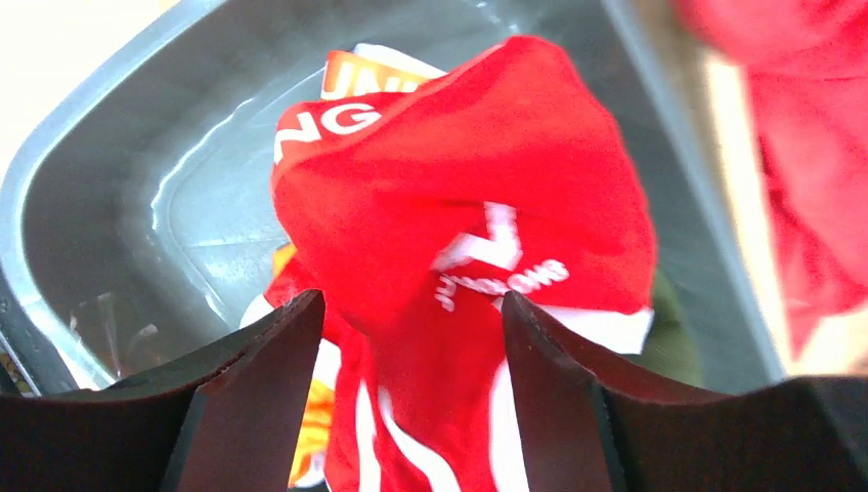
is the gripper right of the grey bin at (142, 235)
yes
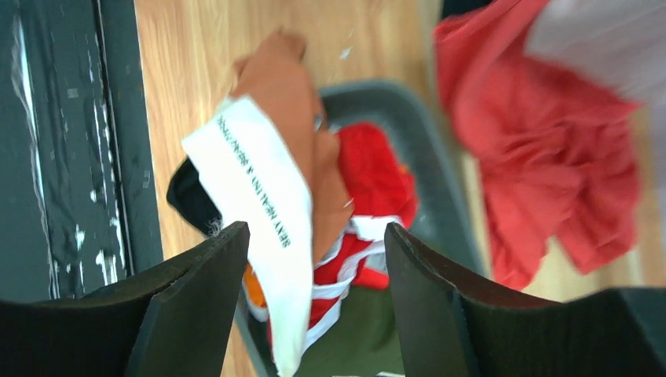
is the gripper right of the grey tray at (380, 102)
no
